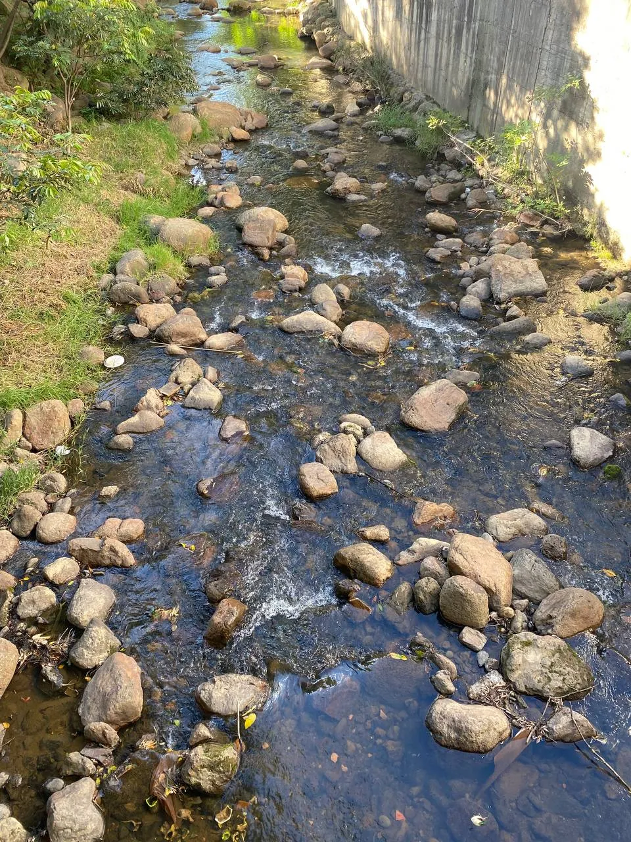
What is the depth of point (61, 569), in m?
4.574
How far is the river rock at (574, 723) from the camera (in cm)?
365.2
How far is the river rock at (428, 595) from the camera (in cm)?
432.4
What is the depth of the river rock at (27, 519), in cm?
491.8
